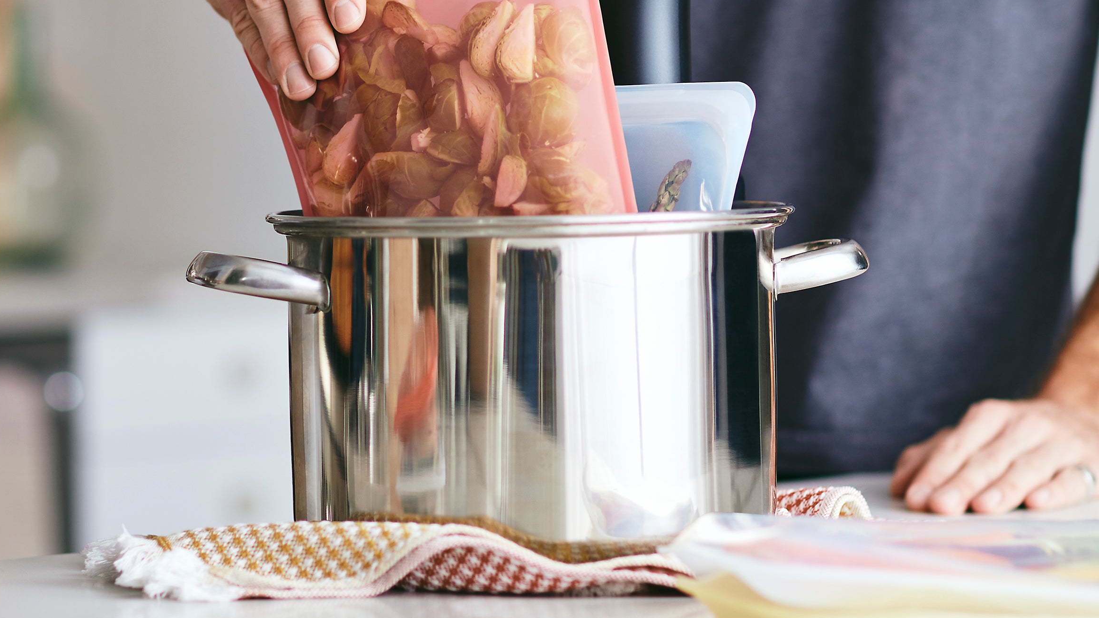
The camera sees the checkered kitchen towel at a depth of 43.4 inches.
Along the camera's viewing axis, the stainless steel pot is 42.7 inches out.
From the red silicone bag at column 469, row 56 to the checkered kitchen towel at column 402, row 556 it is 9.5 inches.
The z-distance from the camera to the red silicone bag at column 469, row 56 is 44.1 inches.
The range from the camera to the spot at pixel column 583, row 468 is 42.8 inches.
